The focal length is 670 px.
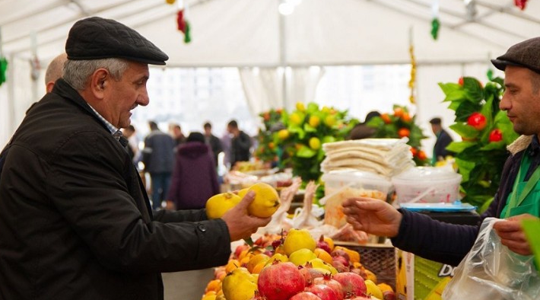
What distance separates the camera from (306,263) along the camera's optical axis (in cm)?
216

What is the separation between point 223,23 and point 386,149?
13.4 m

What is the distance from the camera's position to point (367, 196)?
327 centimetres

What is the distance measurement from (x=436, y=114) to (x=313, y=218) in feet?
45.1

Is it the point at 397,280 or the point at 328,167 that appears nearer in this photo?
the point at 397,280

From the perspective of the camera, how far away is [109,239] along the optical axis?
5.23ft

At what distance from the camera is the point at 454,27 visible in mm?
16103

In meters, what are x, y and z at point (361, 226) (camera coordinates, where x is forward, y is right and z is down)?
(2.19, 0.30, 0.25)

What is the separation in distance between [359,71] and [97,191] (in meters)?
16.0

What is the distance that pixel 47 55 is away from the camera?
49.5 feet

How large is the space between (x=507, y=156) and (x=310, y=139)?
2570 millimetres

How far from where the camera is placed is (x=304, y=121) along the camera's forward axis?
597 centimetres

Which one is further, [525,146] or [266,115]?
[266,115]

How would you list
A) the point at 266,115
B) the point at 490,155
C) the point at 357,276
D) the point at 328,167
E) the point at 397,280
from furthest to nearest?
the point at 266,115, the point at 328,167, the point at 490,155, the point at 397,280, the point at 357,276

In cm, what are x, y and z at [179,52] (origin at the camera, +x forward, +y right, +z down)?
(1658, -224, -241)

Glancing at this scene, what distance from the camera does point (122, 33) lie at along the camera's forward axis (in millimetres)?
1767

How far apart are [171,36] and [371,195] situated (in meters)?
13.8

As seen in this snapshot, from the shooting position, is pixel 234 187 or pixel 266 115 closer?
pixel 234 187

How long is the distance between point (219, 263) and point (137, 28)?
15.1 metres

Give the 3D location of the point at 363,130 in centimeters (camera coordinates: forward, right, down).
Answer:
(491, 68, -14)

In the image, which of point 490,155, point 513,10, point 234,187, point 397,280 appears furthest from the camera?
point 513,10

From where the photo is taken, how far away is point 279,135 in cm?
596

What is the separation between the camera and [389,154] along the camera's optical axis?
12.3 ft
